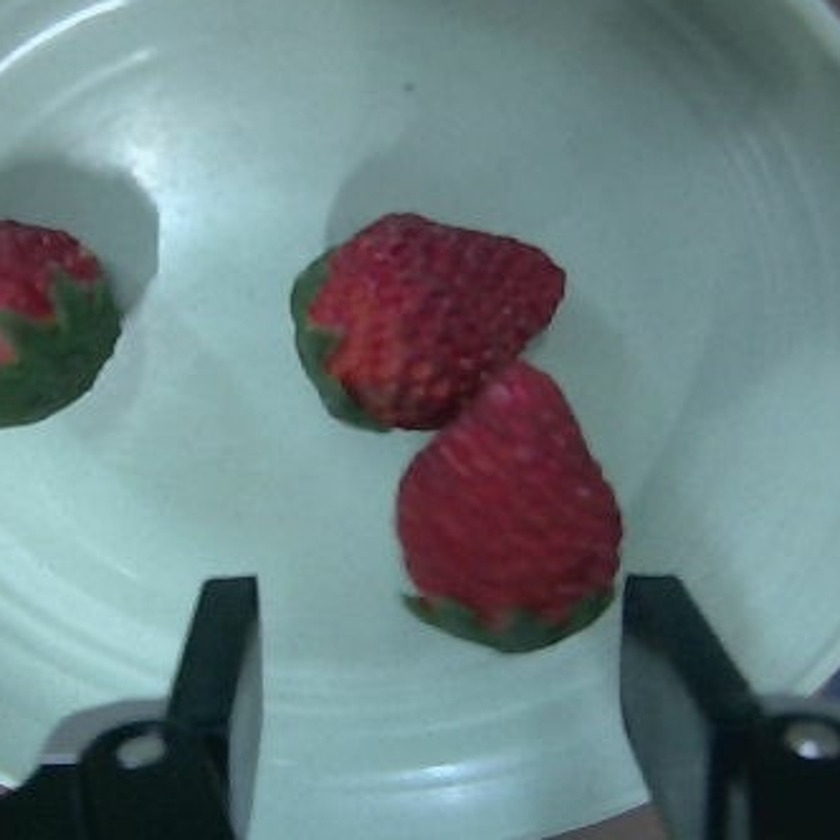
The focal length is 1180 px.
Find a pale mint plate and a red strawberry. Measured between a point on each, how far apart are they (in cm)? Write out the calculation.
Pale mint plate: at (201, 11), depth ~ 16.1 cm
Red strawberry: at (11, 317), depth ~ 16.6 cm
Offset across the image ~ 5.0 cm
Depth offset = 16.6 - 16.1 = 0.5 cm
Distance = sqrt(offset across the image**2 + depth offset**2) = sqrt(5.0**2 + 0.5**2) = 5.0 cm
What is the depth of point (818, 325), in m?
0.173
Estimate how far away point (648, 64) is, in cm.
15.5
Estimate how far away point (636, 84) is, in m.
0.158
